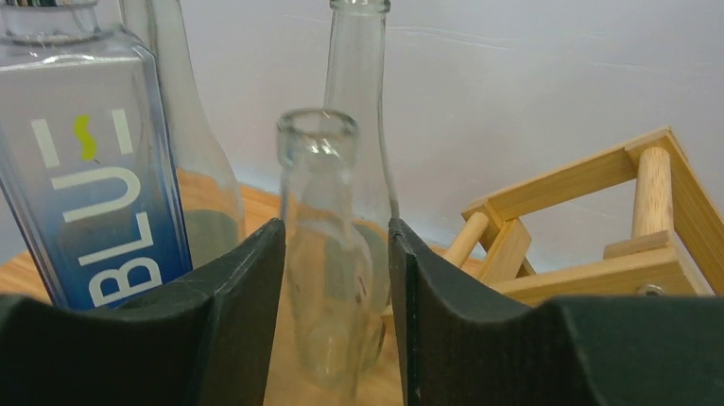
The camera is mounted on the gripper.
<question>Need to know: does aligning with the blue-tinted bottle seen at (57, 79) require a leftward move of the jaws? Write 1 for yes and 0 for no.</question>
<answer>1</answer>
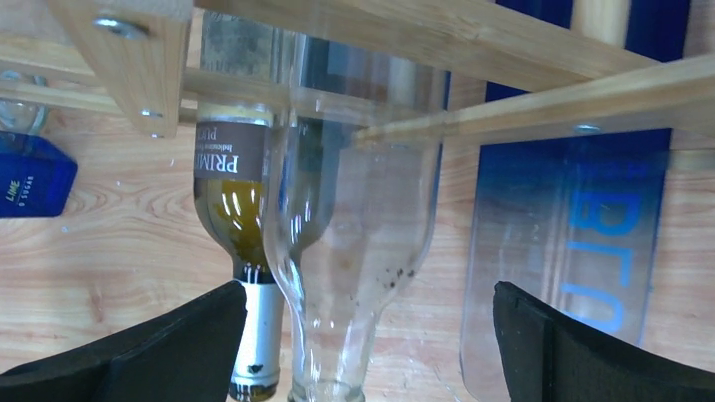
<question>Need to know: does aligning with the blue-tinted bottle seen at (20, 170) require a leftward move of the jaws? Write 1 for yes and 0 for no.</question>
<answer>1</answer>
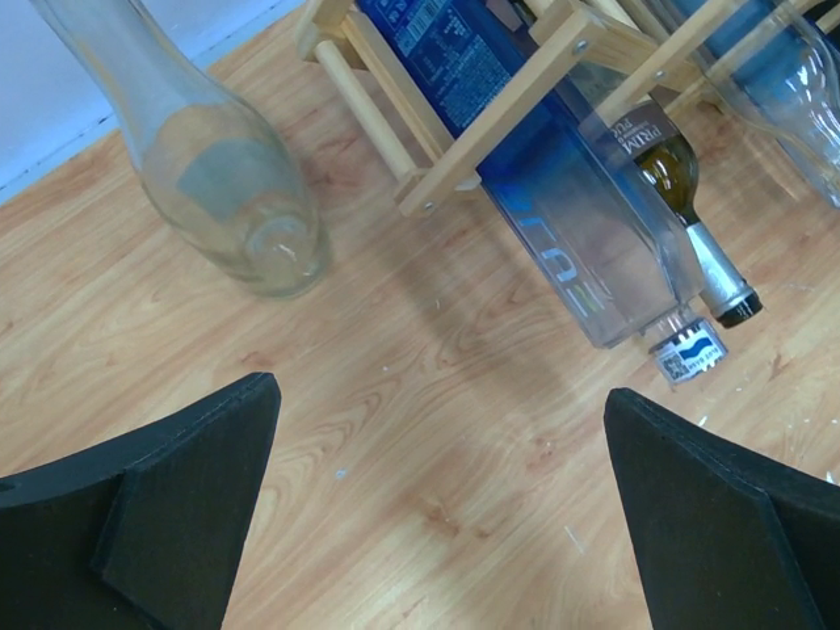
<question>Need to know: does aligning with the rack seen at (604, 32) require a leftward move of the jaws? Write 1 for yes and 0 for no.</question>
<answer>0</answer>
